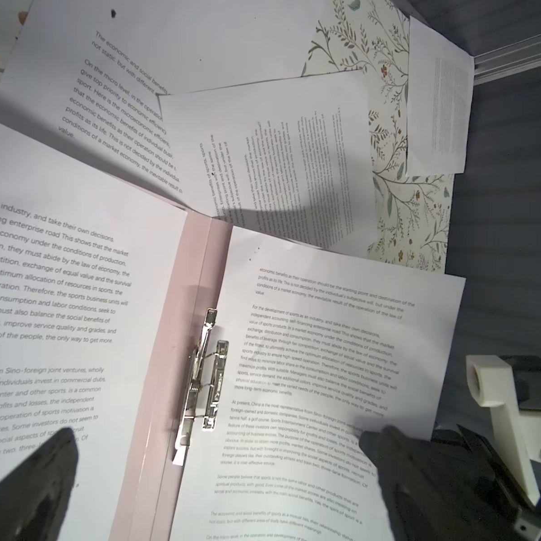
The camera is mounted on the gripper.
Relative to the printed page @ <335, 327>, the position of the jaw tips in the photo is lower.
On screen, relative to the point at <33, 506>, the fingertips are higher.
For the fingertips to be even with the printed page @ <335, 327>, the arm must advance 17.0 centimetres.
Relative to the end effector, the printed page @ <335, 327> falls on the right.
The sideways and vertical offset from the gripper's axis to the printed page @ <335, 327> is 10.5 centimetres to the right and 8.4 centimetres down.
